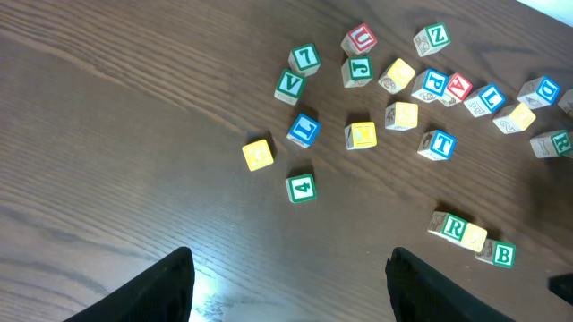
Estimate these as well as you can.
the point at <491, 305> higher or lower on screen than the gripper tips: lower
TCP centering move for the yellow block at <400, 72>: 0.145 m right, then 0.010 m up
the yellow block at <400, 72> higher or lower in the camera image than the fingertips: higher
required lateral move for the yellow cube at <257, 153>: left
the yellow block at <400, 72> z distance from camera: 0.375 m
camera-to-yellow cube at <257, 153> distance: 0.346 m
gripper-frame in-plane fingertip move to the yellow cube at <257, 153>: 0.037 m left, then 0.071 m down
